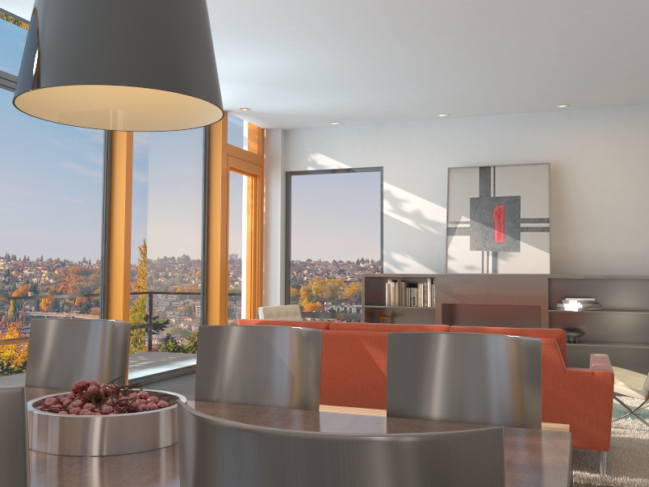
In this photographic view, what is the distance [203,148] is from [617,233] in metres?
4.99

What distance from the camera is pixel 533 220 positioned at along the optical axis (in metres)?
8.56

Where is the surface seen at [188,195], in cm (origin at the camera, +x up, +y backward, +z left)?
(56, -828, 159)

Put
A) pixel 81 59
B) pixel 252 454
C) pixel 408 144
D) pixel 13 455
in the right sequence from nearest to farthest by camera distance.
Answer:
pixel 252 454 → pixel 13 455 → pixel 81 59 → pixel 408 144

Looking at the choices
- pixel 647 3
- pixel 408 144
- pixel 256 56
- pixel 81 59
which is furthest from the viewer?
pixel 408 144

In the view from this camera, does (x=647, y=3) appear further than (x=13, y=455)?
Yes

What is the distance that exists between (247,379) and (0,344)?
3723 millimetres

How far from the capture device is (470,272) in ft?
28.4

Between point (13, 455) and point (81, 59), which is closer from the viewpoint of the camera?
point (13, 455)

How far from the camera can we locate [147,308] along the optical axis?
24.5ft

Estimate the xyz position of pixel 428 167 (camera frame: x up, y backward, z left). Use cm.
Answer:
(98, -926, -133)

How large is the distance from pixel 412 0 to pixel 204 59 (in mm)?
3707

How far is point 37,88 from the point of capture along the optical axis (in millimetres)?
1709

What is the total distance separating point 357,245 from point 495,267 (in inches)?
75.0

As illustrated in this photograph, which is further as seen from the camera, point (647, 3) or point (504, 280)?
point (504, 280)

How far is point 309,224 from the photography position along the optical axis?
32.3 feet

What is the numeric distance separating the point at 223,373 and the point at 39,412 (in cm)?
89

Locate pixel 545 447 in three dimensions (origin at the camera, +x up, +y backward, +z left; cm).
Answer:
(-53, -190, -57)

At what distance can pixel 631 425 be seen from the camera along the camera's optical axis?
216 inches

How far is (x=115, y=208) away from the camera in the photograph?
6804 millimetres

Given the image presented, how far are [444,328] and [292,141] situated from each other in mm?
6000

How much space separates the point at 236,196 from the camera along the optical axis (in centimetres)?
926

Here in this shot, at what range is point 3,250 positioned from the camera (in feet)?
18.2
